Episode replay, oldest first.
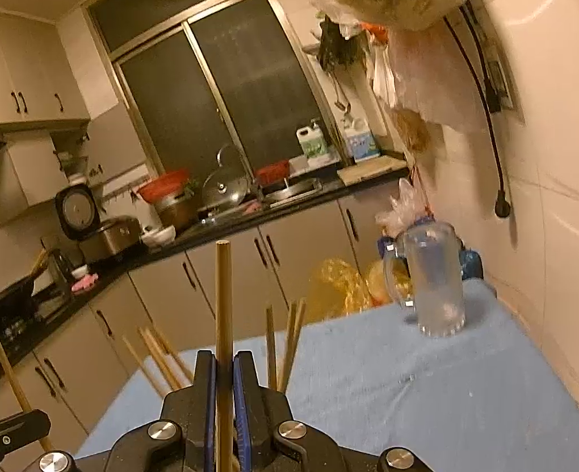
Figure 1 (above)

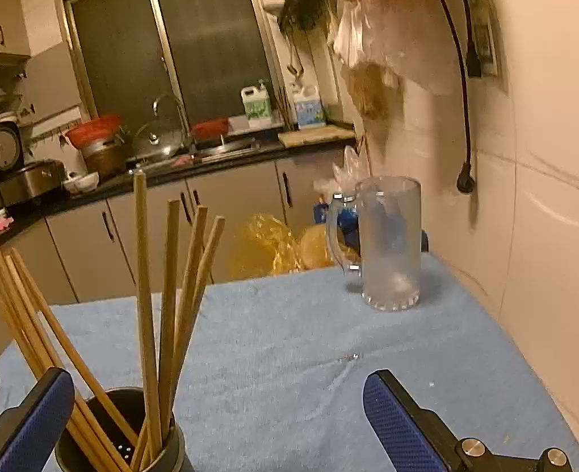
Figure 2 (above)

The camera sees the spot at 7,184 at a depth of 1.2 metres.
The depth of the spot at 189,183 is 1.4 metres.
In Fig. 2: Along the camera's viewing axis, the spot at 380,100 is 0.9 metres out.
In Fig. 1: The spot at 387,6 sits 0.5 metres from the camera.
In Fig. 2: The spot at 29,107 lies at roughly 1.6 metres from the camera.
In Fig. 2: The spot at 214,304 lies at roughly 0.5 metres from the camera.
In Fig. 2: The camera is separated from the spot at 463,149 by 0.6 metres.
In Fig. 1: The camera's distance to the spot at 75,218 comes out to 1.6 metres.
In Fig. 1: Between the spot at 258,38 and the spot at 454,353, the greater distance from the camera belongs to the spot at 258,38.
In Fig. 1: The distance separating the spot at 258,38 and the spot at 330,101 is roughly 0.6 metres.
